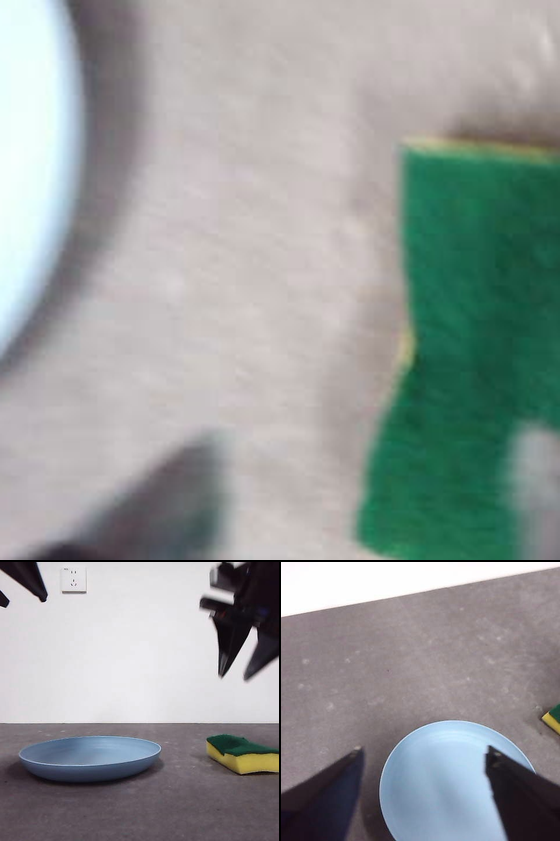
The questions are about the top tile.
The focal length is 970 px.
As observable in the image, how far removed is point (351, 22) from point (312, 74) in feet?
0.058

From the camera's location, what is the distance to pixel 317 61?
0.874ft

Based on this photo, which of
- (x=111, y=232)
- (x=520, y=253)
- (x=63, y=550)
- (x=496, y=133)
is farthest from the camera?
(x=111, y=232)

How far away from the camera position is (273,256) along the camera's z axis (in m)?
0.267

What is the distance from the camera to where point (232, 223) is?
0.270 m

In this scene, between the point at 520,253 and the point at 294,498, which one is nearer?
the point at 520,253

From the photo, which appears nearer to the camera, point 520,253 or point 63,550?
point 63,550

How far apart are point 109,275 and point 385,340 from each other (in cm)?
7.9

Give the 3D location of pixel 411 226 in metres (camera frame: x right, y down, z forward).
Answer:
(0.031, -0.013, 0.230)

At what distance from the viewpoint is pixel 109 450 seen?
0.901 feet

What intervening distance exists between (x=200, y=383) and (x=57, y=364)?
41 mm

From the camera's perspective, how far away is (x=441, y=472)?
0.224 metres

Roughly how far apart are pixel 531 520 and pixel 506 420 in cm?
10.5

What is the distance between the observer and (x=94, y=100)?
0.920 ft

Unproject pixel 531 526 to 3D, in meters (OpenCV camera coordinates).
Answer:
(0.031, 0.031, 0.119)

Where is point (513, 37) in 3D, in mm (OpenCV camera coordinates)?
(62, -65, 256)

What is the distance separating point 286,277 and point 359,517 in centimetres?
6.9

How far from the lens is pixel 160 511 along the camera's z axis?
0.105 meters

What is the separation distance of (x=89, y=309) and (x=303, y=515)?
0.268 ft

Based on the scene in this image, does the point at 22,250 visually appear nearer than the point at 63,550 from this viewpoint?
No

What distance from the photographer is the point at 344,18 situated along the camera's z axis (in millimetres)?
265

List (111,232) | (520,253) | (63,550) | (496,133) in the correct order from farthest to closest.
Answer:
(111,232) → (496,133) → (520,253) → (63,550)

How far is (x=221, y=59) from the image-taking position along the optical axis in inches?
10.70
